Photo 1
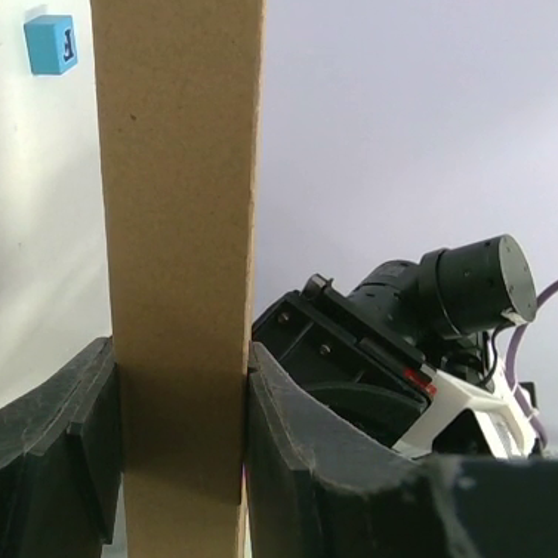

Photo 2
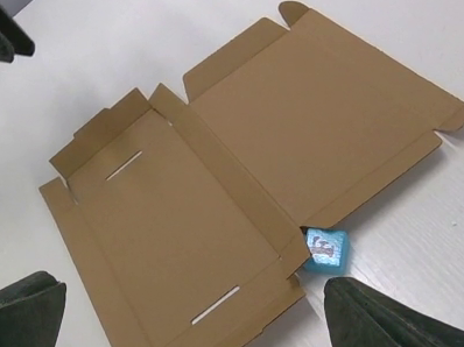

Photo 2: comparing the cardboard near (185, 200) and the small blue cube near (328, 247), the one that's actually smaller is the small blue cube.
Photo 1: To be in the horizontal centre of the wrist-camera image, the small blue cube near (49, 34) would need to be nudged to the right.
